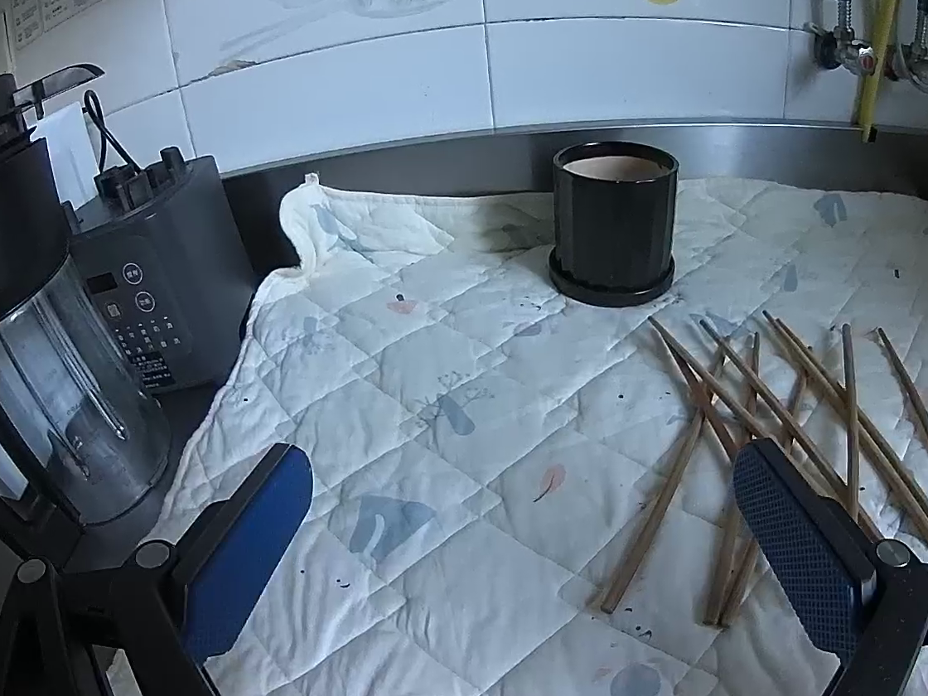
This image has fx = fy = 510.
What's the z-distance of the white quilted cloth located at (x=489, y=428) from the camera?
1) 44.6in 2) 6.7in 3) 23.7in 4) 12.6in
4) 12.6in
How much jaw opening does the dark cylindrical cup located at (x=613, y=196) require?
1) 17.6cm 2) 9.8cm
2) 9.8cm
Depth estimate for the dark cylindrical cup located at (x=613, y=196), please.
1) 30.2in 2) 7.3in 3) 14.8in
3) 14.8in
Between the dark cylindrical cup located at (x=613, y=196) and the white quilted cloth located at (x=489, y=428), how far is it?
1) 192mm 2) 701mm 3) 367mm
1) 192mm
